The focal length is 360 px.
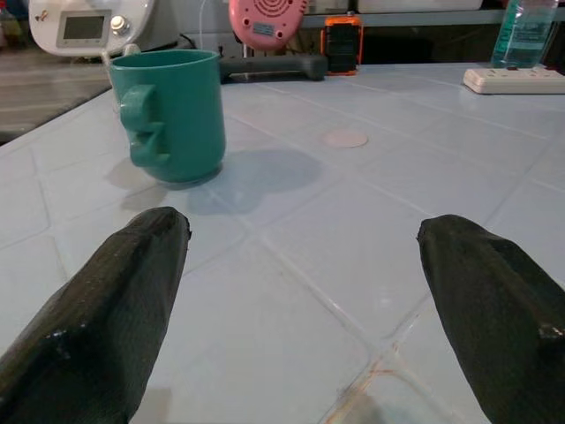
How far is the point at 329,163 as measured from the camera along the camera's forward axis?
12.61 inches

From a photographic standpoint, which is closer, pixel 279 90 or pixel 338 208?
pixel 338 208

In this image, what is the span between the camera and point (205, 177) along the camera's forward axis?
303 mm

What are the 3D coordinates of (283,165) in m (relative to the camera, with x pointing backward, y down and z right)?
(-0.321, -0.039, 0.003)

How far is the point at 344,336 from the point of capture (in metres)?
0.169

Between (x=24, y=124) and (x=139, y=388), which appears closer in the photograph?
(x=139, y=388)

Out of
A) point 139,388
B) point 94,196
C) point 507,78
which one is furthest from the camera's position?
point 507,78

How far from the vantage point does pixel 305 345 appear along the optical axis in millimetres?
166

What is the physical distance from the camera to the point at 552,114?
41.5 centimetres

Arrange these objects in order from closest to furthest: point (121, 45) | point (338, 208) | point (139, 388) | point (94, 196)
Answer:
1. point (139, 388)
2. point (338, 208)
3. point (94, 196)
4. point (121, 45)

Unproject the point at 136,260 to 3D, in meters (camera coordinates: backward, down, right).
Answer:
(-0.069, 0.010, -0.028)

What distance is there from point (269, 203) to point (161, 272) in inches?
7.52

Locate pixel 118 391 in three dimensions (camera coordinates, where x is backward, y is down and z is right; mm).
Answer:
(-64, 33, -29)

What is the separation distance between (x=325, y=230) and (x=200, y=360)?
0.115 metres

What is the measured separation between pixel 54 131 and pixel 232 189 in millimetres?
282

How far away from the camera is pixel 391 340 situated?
0.544ft

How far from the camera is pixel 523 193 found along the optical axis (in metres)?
0.270

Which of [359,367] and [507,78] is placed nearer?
[359,367]

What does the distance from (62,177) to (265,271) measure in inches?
9.04

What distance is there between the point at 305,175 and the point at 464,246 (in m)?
0.229

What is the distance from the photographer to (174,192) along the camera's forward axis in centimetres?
28.9

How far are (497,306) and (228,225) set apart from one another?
0.197 metres

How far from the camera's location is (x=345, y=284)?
196mm
